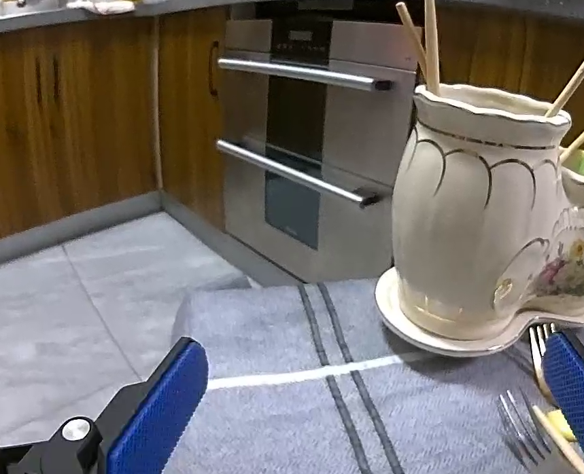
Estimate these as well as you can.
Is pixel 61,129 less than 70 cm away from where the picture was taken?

No

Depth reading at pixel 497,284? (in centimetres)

19.3

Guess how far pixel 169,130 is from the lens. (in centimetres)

137.5

